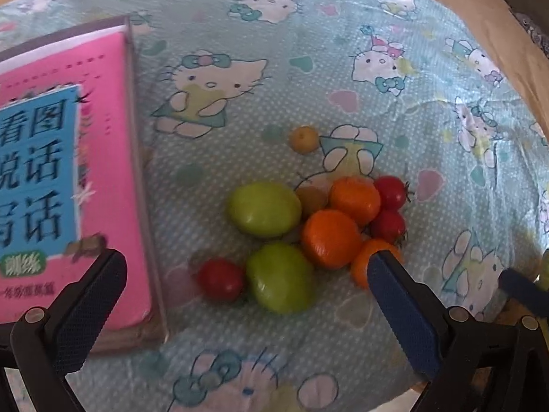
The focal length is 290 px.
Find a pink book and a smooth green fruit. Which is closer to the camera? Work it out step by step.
Pink book: at (36, 182), depth ≈ 19.3 cm
Smooth green fruit: at (280, 276), depth ≈ 17.1 cm
Comparison: 17.1 < 19.3
Closer: smooth green fruit
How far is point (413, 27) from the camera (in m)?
0.383
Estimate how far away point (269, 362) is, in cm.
16.4
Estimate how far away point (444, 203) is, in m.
0.227
